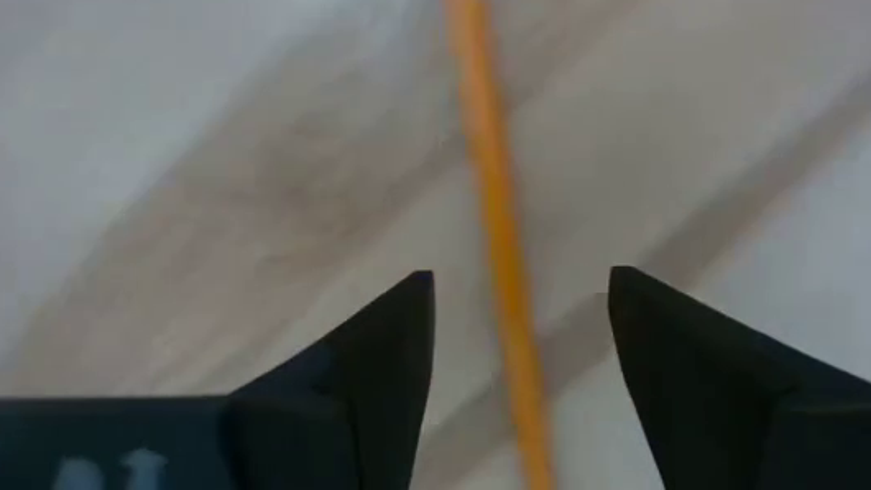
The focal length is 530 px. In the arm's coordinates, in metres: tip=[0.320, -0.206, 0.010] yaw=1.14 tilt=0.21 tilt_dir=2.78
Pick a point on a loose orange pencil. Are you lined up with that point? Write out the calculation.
Loose orange pencil: pixel (490, 194)
Spot straight below the gripper: (514, 268)
Gap right in the picture: about -0.006 m
Gap up in the picture: about 0.018 m
Picture right, in the arm's axes = (cos(yaw), sin(yaw)) = (cos(1.14), sin(1.14)) = (0.418, 0.909)
Picture up, in the arm's axes = (-sin(yaw), cos(yaw)) = (-0.909, 0.418)
Move = gap right * picture right + gap up * picture up = -0.006 * (0.418, 0.909) + 0.018 * (-0.909, 0.418) = (-0.019, 0.002) m
Target = tip + move = (0.320, -0.206) + (-0.019, 0.002) = (0.301, -0.204) m
Distance to move = sqrt((-0.019)^2 + 0.002^2) = 0.019 m
Lined up (within 0.02 m)? 0.019 < 0.02, so yes
